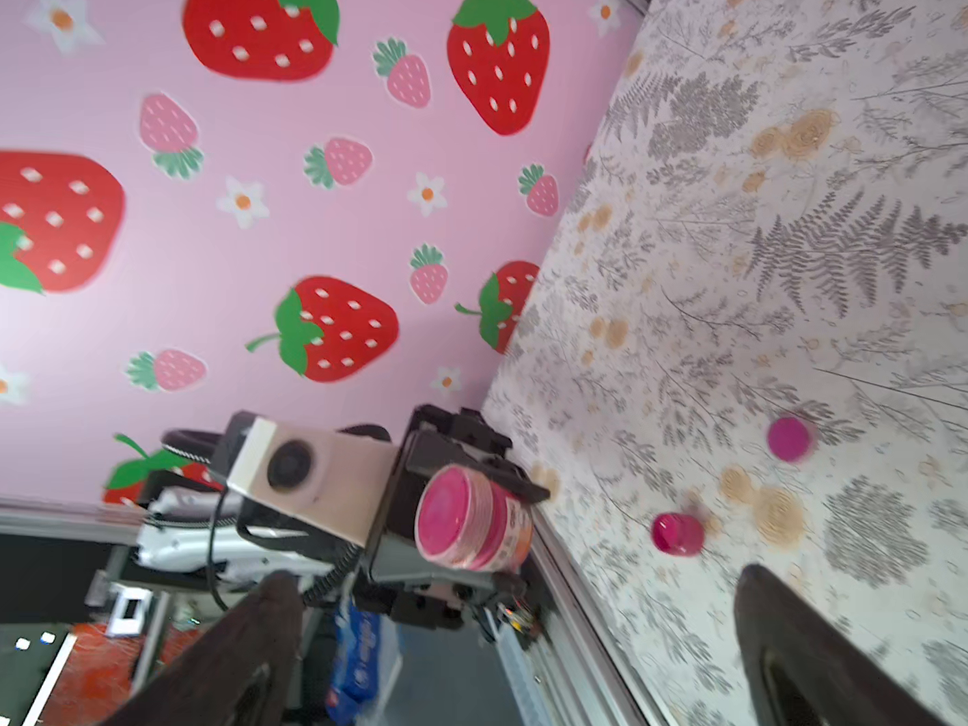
Question: camera to the paint jar @ (473,522) distance pls
Answer: It's roughly 16.0 cm from the lens.

Question: What's the real length of the paint jar @ (473,522), longest dimension?
Answer: Around 4.5 cm long.

